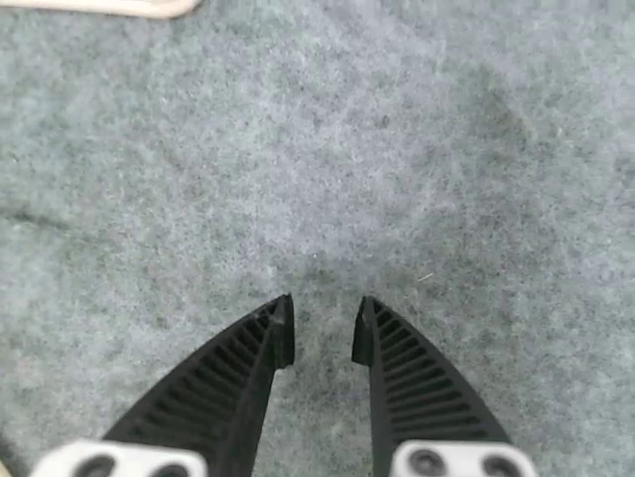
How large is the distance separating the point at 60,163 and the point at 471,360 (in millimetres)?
146

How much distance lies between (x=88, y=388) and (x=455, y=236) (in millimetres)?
124

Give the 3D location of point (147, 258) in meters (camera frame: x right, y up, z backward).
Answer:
(-0.057, -0.006, -0.141)

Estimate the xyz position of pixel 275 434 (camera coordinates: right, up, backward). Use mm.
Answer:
(-16, -59, -136)

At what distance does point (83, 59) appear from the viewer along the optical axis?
148 millimetres

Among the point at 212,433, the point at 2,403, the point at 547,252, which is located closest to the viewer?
the point at 212,433

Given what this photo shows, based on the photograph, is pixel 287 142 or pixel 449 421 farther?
pixel 287 142

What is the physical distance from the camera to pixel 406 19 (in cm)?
16.1

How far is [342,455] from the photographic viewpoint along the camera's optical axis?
0.14 m

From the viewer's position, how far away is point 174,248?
0.14m

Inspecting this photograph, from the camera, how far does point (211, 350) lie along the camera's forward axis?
0.333ft

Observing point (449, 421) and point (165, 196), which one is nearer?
point (449, 421)

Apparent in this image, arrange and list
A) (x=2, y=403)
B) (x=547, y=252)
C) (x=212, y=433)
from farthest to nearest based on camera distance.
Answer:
(x=547, y=252), (x=2, y=403), (x=212, y=433)

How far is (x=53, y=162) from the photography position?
5.60 inches

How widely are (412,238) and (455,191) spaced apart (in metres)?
0.02

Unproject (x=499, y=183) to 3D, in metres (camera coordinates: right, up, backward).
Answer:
(0.060, 0.019, -0.155)

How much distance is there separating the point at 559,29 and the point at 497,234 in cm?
8.2

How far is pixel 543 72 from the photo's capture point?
0.16 meters

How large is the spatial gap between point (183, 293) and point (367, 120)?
84mm

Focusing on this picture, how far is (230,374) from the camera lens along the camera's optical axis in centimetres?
9.7

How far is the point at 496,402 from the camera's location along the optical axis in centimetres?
14.4

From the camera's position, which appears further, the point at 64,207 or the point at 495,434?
the point at 64,207

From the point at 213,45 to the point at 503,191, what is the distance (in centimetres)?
11.1
